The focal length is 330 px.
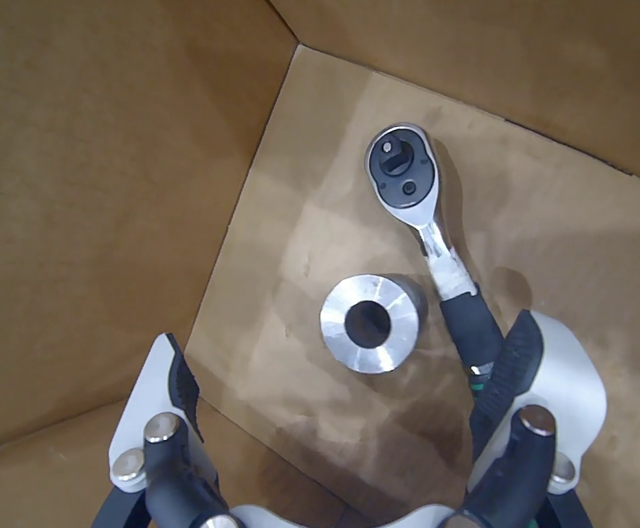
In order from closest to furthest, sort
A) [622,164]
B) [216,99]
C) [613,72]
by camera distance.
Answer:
1. [613,72]
2. [622,164]
3. [216,99]

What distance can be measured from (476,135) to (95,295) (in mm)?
187

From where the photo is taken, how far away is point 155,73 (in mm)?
133

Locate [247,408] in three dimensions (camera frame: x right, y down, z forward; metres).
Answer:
(-0.045, 0.091, 0.204)

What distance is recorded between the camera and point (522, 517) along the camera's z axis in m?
0.053

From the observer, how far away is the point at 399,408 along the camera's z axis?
16.5 cm

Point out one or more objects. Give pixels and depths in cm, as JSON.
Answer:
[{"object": "ratchet", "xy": [418, 212], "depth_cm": 14.0}, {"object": "short metal sleeve", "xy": [370, 331], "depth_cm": 13.1}]

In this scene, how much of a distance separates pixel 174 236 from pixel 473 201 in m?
0.149

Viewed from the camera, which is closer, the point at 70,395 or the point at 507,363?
the point at 507,363

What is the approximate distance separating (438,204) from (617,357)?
10.3cm

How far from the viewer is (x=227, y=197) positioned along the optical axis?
0.644ft

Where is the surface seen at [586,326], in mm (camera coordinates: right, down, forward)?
(116, 28, 130)

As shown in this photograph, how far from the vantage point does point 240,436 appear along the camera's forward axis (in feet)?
0.664

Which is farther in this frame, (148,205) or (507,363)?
(148,205)

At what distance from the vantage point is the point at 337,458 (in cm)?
18.0

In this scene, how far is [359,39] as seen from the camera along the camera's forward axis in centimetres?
14.6

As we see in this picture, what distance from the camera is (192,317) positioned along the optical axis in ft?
0.718

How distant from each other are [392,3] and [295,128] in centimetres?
8.5
